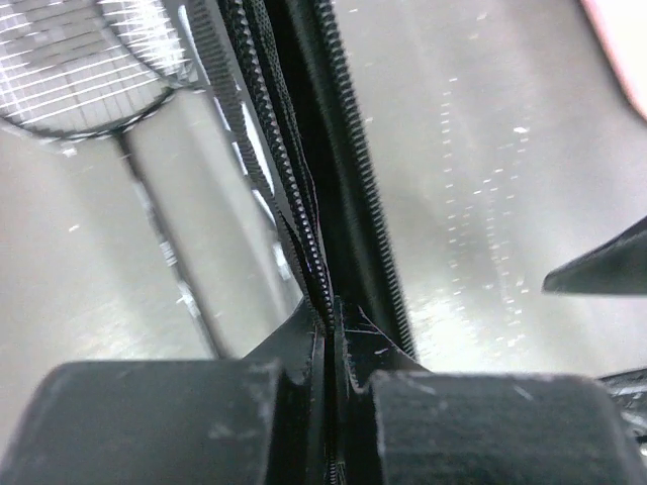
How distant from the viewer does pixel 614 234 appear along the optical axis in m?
0.420

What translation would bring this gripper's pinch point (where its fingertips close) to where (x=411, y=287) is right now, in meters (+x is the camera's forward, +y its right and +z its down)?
(0.232, 0.079, 0.024)

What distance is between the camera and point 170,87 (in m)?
0.339

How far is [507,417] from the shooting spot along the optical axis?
31 millimetres

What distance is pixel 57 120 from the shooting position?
32.5 centimetres

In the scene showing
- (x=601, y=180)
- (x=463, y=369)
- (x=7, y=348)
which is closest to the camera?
(x=7, y=348)

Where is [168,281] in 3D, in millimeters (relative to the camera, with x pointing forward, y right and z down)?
(342, -140, 33)

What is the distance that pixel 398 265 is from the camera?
1.243 ft

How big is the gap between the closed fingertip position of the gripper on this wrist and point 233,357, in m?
0.234

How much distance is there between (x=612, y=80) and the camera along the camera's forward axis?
0.422 m

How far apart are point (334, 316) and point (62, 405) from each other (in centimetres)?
8.0

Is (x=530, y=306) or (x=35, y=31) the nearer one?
(x=35, y=31)

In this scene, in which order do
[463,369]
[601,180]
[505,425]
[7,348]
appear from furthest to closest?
[601,180] → [463,369] → [7,348] → [505,425]

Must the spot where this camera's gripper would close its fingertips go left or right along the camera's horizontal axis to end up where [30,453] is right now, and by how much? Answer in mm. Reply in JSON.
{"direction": "left", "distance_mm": 24}

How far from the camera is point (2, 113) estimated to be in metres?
0.318

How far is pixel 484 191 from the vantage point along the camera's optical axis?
396mm

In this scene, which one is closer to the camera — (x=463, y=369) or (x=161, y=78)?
(x=161, y=78)

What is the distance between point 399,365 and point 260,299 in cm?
29.0

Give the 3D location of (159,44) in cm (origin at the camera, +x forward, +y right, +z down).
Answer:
(33.5, -14.5, -17.0)

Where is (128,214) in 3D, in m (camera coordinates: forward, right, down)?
(0.338, -0.172, -0.025)

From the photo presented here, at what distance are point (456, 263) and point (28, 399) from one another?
1.297 ft

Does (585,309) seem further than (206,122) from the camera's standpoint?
Yes

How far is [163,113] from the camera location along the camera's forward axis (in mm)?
343

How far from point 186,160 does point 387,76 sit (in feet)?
0.673

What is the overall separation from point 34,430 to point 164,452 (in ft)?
0.036

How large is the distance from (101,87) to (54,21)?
0.211 ft

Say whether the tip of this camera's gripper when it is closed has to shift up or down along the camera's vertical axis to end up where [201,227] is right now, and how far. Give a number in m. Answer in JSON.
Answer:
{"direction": "up", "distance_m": 0.033}
